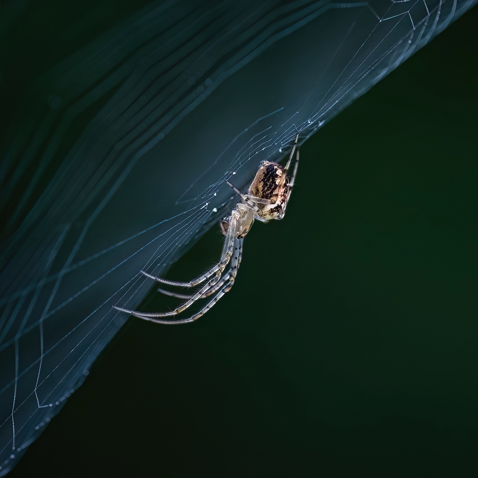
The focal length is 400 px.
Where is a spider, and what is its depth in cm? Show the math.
Pixel: (234, 232)
Edges: (165, 322), (297, 134)
Span in pixels = √((297 - 165)² + (322 - 134)²) = 230 px
True span ≈ 1.7 cm
Depth = focal length × true span / span in pixels = 400 × 1.7 / 230 = 3.0 cm
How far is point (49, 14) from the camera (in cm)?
1.3
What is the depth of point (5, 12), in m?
0.012
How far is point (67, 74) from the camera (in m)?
0.013
